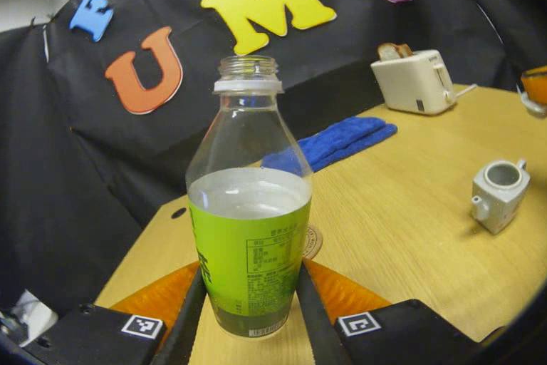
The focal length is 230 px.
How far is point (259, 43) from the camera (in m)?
0.529
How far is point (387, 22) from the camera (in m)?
0.459
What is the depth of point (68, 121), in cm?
68.4
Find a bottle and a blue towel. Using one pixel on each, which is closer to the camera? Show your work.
Bottle: pixel (250, 172), depth ~ 9.2 cm
Blue towel: pixel (354, 132), depth ~ 44.1 cm
Comparison: 9.2 < 44.1
Closer: bottle
